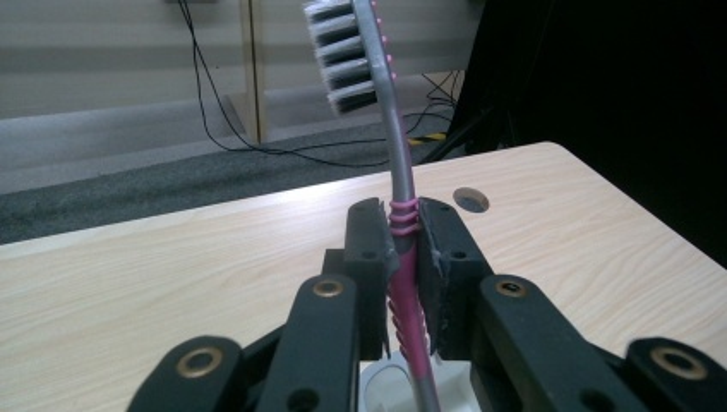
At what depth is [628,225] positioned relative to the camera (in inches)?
19.61

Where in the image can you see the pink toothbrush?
(395,181)

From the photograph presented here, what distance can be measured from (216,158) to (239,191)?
22.1 centimetres

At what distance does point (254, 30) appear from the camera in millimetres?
1273

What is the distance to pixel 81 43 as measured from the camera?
3.520 feet

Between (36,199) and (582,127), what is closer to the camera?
(582,127)

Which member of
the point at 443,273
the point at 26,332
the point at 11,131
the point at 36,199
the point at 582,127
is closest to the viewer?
the point at 443,273

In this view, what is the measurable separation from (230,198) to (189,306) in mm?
1101

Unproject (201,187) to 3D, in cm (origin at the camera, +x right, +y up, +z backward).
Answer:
(-61.0, 6.9, -139.5)

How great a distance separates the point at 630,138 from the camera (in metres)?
1.04

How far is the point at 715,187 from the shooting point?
2.914 ft

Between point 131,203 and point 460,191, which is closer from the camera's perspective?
point 460,191

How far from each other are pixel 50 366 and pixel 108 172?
1344 millimetres

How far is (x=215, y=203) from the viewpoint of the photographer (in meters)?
1.35

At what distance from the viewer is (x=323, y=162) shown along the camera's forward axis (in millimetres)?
1594

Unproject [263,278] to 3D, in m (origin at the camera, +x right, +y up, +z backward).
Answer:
(-0.098, -0.071, -0.364)

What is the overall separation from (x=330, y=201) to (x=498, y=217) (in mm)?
215

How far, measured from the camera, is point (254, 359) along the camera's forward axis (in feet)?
0.21
